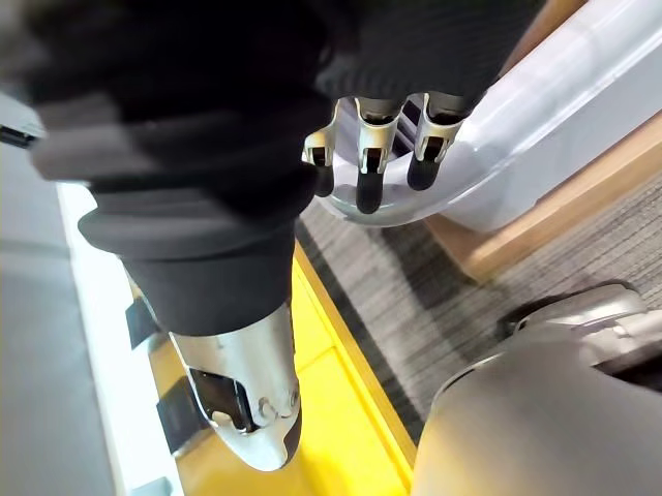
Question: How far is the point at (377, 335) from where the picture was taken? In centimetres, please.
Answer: About 68.3 centimetres

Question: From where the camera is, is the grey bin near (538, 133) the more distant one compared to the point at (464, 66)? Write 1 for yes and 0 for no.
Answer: 1

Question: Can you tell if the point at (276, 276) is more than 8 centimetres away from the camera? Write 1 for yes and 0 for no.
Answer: 0

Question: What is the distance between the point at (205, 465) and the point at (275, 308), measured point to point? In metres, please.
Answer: About 0.694 metres

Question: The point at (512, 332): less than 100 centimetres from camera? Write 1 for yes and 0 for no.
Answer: 1

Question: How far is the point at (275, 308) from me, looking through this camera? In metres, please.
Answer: About 0.065 metres

